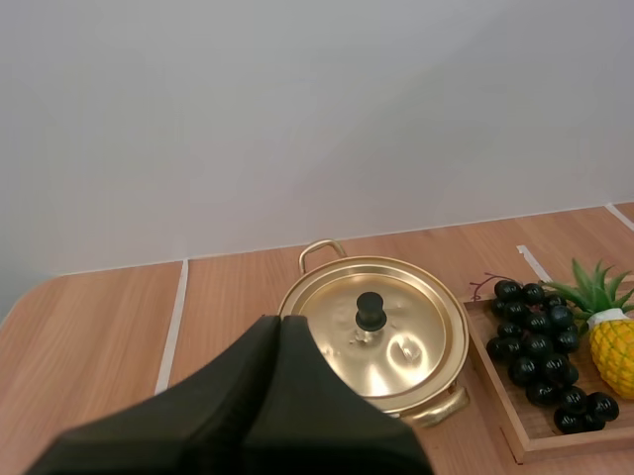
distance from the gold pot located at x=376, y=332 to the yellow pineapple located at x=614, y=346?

20.5cm or so.

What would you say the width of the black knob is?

About 2.4cm.

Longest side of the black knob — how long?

I'd guess 3.5cm.

